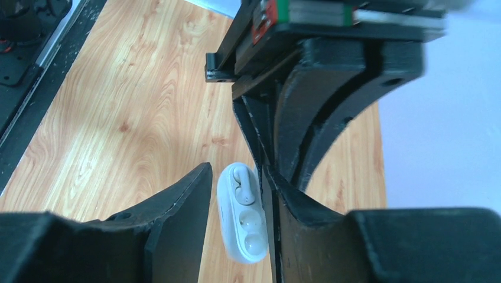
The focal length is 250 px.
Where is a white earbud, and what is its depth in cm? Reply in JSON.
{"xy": [244, 196], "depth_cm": 16.7}
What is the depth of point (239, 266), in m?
0.425
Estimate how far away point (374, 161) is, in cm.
62.4
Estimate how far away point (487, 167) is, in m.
0.430
